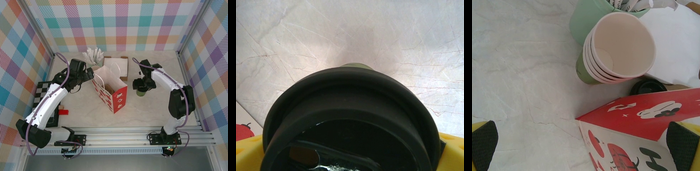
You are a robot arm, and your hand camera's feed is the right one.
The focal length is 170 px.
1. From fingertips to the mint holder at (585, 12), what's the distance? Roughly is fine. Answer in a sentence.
Measured from the fingertips, the mint holder at (585, 12) is 9 inches away.
